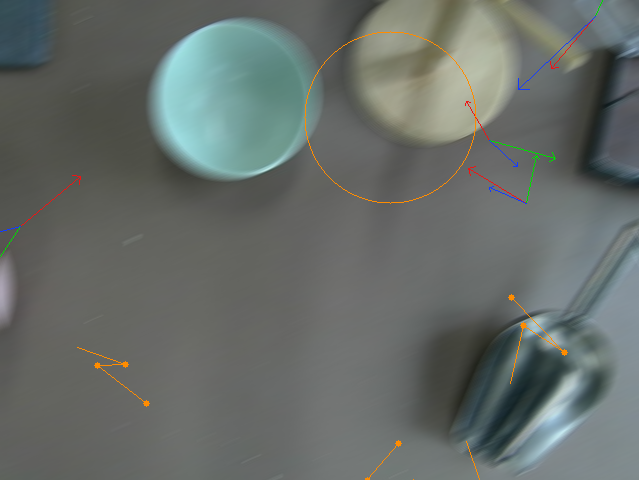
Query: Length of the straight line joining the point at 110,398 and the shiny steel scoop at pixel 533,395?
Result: 0.380 m
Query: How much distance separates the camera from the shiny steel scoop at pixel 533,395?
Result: 0.399 m
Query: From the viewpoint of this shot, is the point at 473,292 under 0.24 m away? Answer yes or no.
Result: No
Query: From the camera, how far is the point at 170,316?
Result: 0.430 m
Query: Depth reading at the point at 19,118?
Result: 0.445 m
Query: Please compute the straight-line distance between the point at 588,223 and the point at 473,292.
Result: 0.125 m
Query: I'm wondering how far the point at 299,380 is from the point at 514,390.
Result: 0.190 m
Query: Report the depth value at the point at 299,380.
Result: 0.423 m
